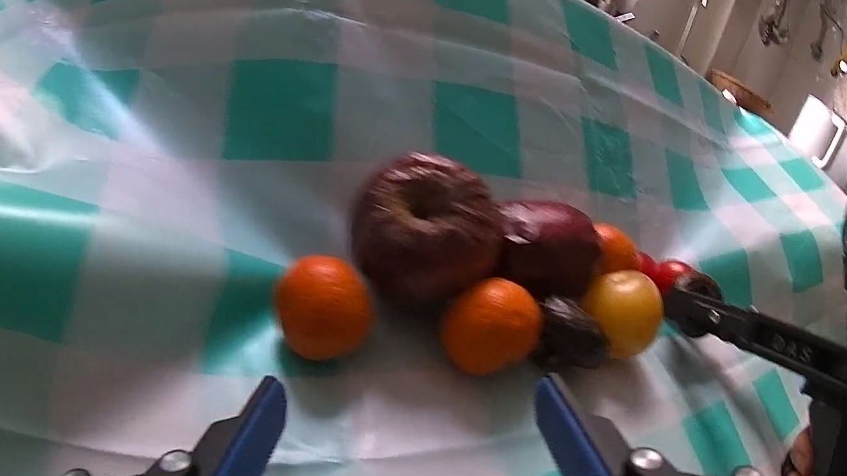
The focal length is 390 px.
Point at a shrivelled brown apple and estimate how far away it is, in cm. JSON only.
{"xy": [426, 225], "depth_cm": 14.8}
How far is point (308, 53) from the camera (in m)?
0.182
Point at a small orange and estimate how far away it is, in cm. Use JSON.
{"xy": [320, 300], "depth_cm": 13.8}
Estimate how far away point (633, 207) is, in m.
0.261
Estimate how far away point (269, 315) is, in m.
0.160
